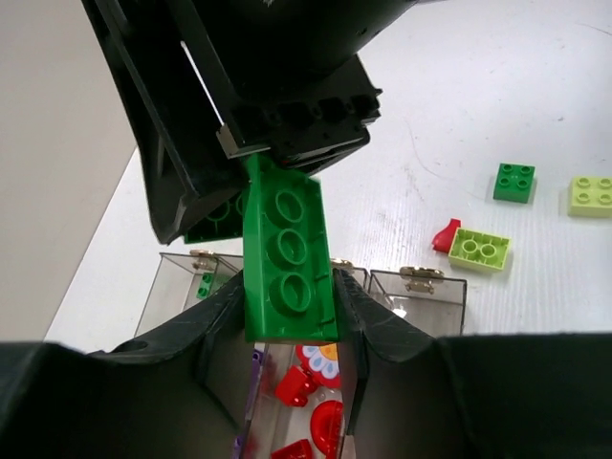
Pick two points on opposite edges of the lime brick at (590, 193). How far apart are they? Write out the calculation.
True span ≈ 3.6 cm
Edge pixels: (590, 177), (590, 216)
Span in the image = 216 - 177 = 39 px
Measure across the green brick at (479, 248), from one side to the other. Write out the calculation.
True span ≈ 3.6 cm
Edge pixels: (475, 270), (483, 233)
Span in the image = sqrt((483 - 475)^2 + (270 - 233)^2) = 38 px
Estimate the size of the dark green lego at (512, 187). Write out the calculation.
True span ≈ 3.7 cm
Edge pixels: (511, 201), (516, 164)
Span in the image = sqrt((516 - 511)^2 + (201 - 164)^2) = 37 px
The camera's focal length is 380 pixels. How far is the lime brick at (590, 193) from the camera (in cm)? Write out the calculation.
Distance from the camera = focal length * true span / span in the image = 380 * 3.6 / 39 = 35.1 cm
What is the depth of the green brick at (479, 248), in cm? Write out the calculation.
Distance from the camera = focal length * true span / span in the image = 380 * 3.6 / 38 = 36.0 cm
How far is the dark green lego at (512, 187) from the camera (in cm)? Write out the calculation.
Distance from the camera = focal length * true span / span in the image = 380 * 3.7 / 37 = 38.0 cm
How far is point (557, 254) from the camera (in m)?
0.342
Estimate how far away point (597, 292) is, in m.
0.319
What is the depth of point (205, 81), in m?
0.113
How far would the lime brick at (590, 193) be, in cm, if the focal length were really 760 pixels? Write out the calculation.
Distance from the camera = focal length * true span / span in the image = 760 * 3.6 / 39 = 70.2 cm
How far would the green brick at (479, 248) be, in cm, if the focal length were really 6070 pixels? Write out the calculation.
Distance from the camera = focal length * true span / span in the image = 6070 * 3.6 / 38 = 575.1 cm
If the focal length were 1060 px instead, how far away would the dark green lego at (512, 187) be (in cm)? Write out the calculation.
Distance from the camera = focal length * true span / span in the image = 1060 * 3.7 / 37 = 106.0 cm
